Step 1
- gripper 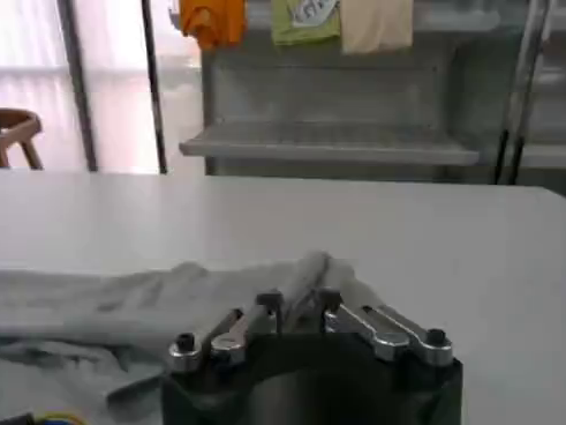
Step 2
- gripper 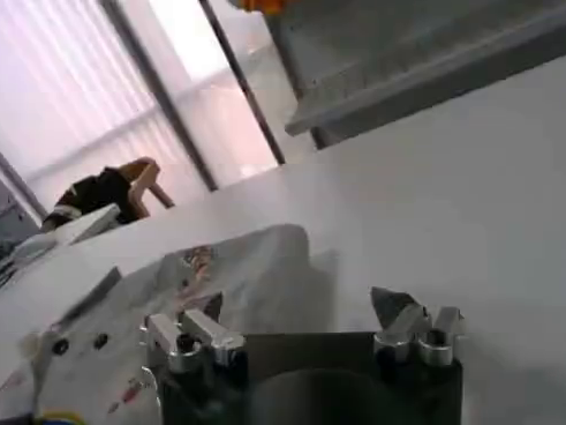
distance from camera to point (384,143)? 1.5 feet
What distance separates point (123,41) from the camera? 5.7 feet
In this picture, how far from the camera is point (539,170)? 0.9 feet
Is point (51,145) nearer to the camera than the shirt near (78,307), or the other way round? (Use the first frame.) The shirt near (78,307)
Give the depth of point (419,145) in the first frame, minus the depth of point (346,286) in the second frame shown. 3.0 feet
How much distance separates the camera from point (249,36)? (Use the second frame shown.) 5.1 feet
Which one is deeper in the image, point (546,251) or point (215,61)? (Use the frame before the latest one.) Point (215,61)
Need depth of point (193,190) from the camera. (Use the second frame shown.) 6.8 feet
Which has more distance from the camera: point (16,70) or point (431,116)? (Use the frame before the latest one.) Point (16,70)
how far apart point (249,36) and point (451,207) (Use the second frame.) 4.8 feet
